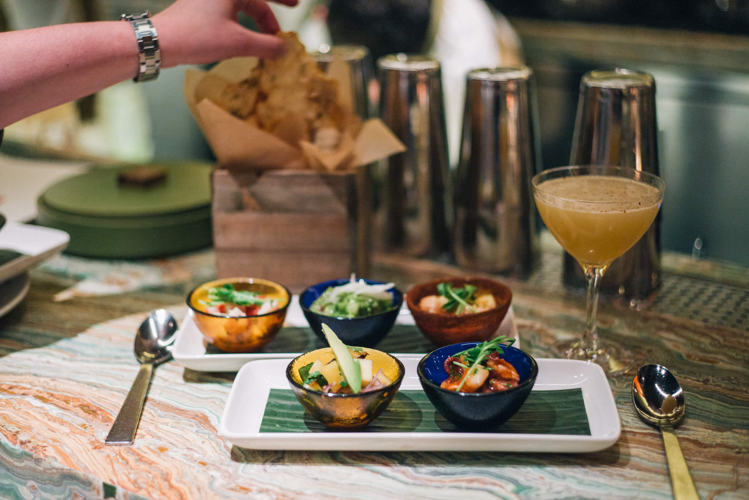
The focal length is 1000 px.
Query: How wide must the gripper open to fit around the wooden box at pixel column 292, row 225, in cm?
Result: ~12.6 cm
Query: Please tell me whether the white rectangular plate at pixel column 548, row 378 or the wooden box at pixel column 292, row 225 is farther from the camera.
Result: the wooden box
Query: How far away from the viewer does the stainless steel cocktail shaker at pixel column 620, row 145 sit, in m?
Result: ~0.783 m
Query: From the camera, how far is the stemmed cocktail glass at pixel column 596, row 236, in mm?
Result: ~696 mm
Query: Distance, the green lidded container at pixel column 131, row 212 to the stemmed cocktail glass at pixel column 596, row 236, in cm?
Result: ~42.3 cm
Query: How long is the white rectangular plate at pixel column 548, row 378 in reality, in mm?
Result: ~255 mm
